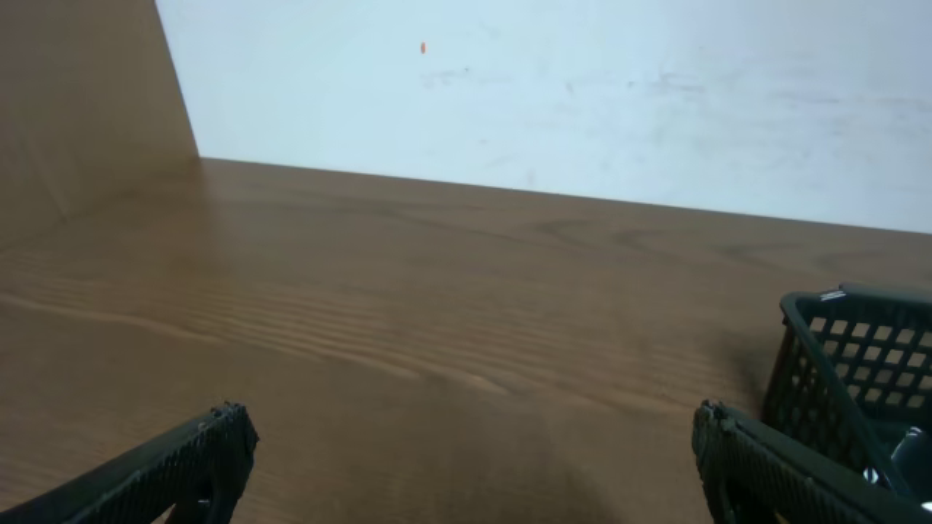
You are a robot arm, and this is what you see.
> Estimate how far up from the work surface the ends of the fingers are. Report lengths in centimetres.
16.9
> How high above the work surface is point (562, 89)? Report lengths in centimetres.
13.3
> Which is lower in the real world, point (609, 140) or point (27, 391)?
point (27, 391)
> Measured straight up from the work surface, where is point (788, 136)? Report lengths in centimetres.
10.0
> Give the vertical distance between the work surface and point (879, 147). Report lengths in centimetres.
9.5
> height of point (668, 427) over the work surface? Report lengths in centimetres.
0.0
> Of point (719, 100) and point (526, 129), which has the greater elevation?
point (719, 100)
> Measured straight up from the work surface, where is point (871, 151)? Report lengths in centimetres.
9.1
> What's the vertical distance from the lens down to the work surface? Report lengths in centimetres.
24.8
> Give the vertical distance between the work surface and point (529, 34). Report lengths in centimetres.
18.7
